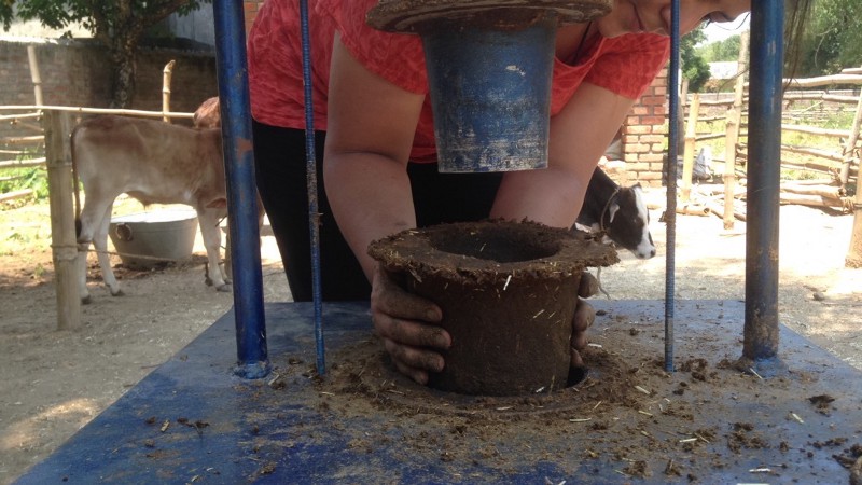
(1) Set the gripper width for the cow dung pot at pixel (498, 299): how wide is it? Tell me briefly.
Solution: Something like 0.6 ft.
(2) Given the cow dung pot at pixel (498, 299) and the black pants, return the one farther from the camera. Tell me briefly.
Solution: The black pants is further.
(3) I need the actual distance from the cow dung pot at pixel (498, 299) to the black pants at pixel (332, 244), not the on-screen one. Tell me briefly.
Solution: Around 1.6 ft, point to point.
